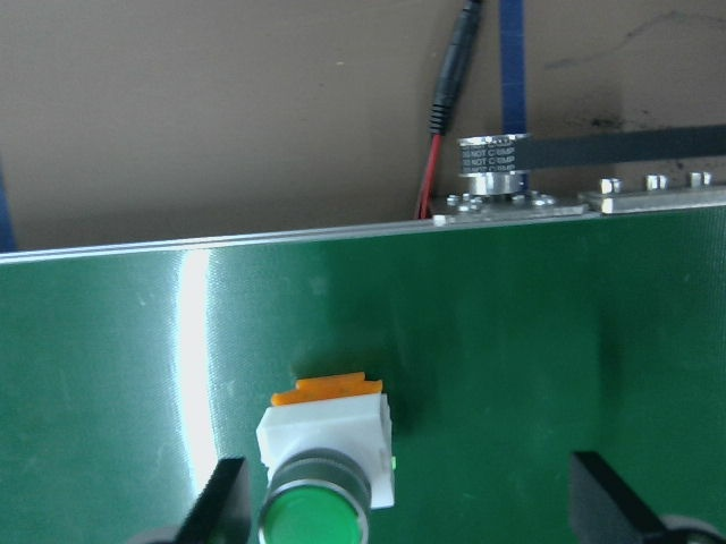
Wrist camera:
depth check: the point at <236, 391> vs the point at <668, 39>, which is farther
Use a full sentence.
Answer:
Between the point at <236, 391> and the point at <668, 39>, the more distant from the lens is the point at <668, 39>.
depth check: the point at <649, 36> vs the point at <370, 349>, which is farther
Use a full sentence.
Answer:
Between the point at <649, 36> and the point at <370, 349>, the more distant from the lens is the point at <649, 36>.
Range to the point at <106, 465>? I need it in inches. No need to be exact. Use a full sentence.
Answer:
The point at <106, 465> has a depth from the camera of 8 inches.
